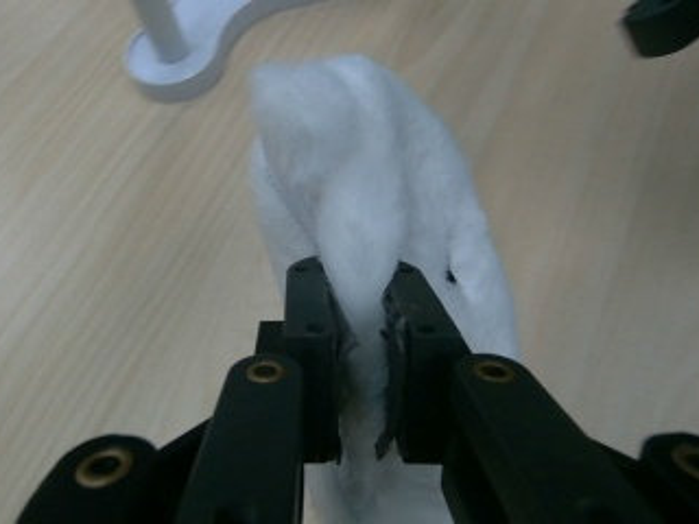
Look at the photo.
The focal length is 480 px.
How far away does the spot at <671, 350> sit from the point where this was shot? Roughly 0.222 m.
What is the distance between the fur located at <363, 164> and the spot at <420, 171>, measured point to point? Roughly 0.041 m.
